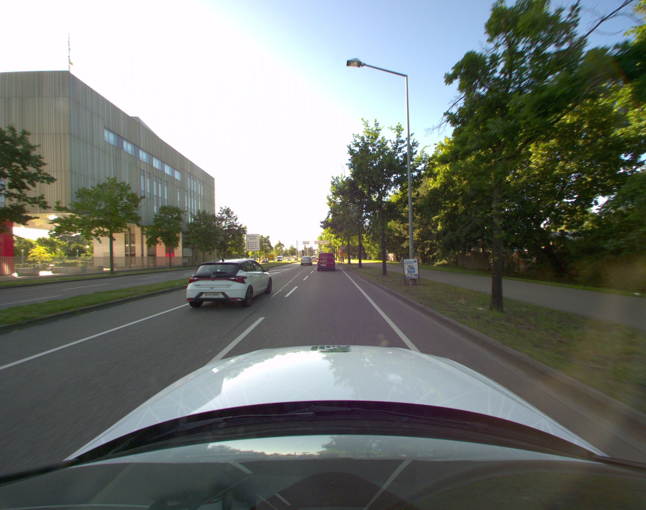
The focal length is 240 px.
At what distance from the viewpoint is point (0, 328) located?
4.81m

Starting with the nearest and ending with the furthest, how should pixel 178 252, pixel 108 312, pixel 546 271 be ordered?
pixel 108 312, pixel 546 271, pixel 178 252

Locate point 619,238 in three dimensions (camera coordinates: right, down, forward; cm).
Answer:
(947, -48, 783)

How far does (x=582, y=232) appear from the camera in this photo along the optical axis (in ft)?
38.4

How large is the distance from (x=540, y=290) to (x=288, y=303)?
27.3 ft

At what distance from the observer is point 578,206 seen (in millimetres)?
12891

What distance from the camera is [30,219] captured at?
17.8 m

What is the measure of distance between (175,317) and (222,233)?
5088 cm

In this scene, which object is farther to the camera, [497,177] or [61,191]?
[61,191]

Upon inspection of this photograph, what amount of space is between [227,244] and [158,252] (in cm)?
1334

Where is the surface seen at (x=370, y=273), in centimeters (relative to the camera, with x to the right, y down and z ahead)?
(306, 137, 1709)

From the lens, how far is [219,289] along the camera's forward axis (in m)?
6.12

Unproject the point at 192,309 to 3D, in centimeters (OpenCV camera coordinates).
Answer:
(-382, 157, 682)

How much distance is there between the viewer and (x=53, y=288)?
1449cm

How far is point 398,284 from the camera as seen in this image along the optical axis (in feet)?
36.0

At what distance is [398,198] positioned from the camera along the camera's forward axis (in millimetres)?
15566

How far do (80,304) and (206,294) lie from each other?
3.90 metres

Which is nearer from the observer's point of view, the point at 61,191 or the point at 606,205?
the point at 606,205

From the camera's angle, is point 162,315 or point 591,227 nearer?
point 162,315

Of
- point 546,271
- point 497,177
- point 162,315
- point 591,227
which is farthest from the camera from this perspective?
point 546,271

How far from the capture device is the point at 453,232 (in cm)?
1595

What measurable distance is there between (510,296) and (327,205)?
29.0m

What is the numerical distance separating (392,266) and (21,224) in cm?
3158
